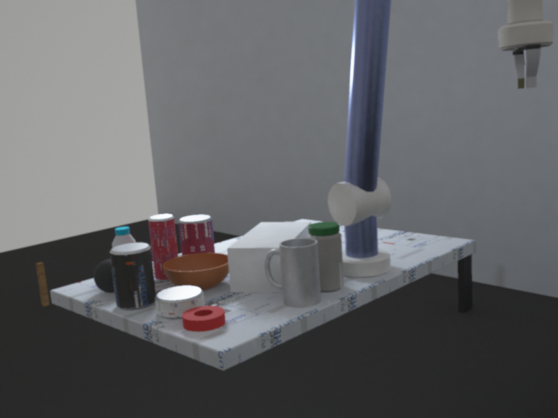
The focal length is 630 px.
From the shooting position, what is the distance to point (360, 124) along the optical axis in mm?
1190

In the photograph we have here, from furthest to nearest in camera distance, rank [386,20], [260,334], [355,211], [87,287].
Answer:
[87,287] > [355,211] > [386,20] > [260,334]

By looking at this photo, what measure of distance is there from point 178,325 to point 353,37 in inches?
23.76

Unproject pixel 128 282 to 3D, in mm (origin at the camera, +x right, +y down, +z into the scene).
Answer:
(-270, 132, 1134)

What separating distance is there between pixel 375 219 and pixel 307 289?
24.8 cm

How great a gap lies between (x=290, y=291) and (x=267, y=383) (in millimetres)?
1635

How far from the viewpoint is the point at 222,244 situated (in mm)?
1602

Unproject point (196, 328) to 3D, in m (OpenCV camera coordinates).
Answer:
(-0.133, 0.193, 1.020)

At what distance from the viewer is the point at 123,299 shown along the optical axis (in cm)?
114.3

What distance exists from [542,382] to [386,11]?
1889mm

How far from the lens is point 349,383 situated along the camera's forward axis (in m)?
2.575

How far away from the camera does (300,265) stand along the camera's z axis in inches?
42.69

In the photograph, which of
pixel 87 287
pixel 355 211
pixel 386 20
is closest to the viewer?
pixel 386 20

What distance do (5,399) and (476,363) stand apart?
1.987 m

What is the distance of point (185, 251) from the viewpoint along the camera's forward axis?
1381mm

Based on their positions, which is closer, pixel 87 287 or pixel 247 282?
pixel 247 282

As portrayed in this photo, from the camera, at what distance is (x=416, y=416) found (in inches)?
89.81

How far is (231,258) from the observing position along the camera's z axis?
1196mm

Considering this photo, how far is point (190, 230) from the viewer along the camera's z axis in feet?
4.478

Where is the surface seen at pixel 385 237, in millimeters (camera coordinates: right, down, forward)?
(263, 70, 1562)

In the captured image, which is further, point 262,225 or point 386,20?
point 262,225

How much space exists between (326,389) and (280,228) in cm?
139.4
